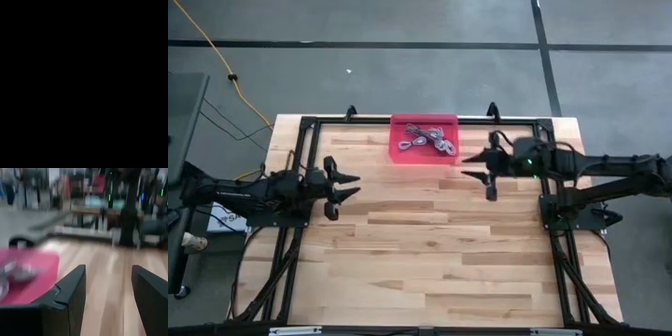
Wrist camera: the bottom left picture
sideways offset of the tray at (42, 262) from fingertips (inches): left by 6.6
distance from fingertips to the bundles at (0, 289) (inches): 13.2
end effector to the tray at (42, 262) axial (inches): 13.0
